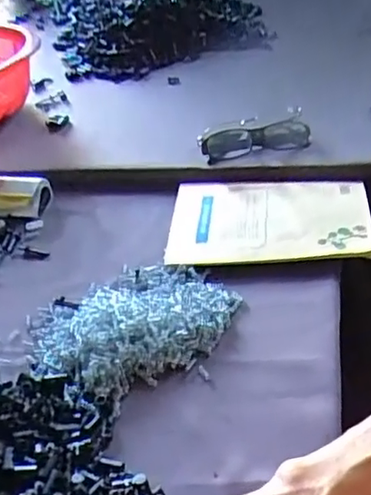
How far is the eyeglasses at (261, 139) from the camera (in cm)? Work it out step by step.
Endpoints: (199, 148), (310, 129)
Actual span ≈ 13.2 cm
Span in the image = √((310 − 199)² + (148 − 129)²) = 113 px
Focal length ≈ 580 px
Depth = focal length × actual span ÷ span in the image = 580 × 13.2 ÷ 113 = 67.8 cm
